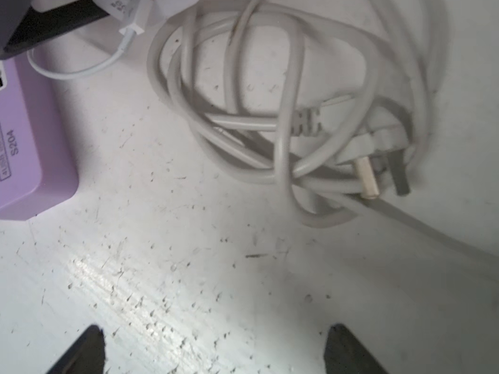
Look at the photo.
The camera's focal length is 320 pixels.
Question: which direction does the purple power strip @ x=11, y=145 have to move sideways to be centered in the pic?
Answer: right

Question: which vertical way in the frame should the gripper move to stay clear of the purple power strip @ x=11, y=145?
Answer: down

